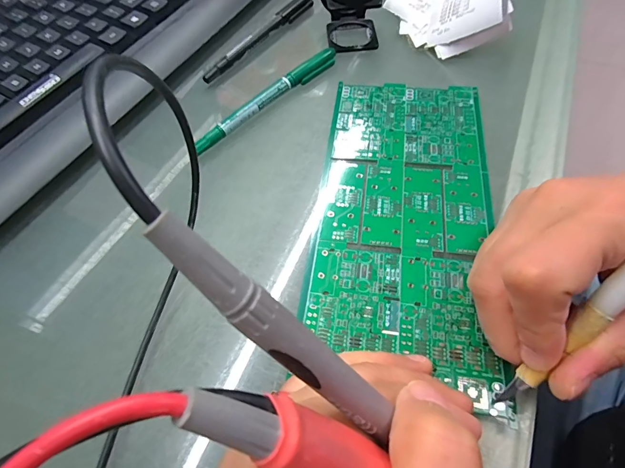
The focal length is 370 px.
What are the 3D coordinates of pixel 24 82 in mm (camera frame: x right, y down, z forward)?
(-199, -104, 256)

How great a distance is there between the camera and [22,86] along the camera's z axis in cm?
25.4

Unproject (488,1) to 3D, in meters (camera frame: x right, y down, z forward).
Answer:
(0.127, -0.168, 0.268)

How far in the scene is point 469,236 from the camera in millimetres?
206

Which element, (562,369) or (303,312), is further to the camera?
(303,312)

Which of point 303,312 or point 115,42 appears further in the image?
point 115,42

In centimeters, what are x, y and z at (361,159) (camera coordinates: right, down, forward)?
(3.2, -4.9, 24.1)

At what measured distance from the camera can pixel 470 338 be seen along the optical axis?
0.574 feet

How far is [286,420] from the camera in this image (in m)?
0.07

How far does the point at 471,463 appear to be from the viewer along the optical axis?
8.0cm

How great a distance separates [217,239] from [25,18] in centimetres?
25.0

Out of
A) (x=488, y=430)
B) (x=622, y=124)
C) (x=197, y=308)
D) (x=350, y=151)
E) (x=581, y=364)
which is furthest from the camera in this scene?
(x=622, y=124)

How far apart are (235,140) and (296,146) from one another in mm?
44

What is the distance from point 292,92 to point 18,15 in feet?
0.73

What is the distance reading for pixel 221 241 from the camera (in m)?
0.21

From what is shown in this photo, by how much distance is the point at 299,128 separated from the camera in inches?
10.34

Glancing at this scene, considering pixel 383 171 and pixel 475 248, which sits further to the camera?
pixel 383 171

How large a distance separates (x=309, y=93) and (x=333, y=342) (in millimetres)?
189

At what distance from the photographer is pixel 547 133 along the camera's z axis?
0.820 ft

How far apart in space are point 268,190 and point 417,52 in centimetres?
18.0

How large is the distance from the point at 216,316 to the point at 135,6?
27.0 cm

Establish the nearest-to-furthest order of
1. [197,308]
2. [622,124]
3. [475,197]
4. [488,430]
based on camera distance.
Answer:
1. [488,430]
2. [197,308]
3. [475,197]
4. [622,124]

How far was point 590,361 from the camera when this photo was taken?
137mm
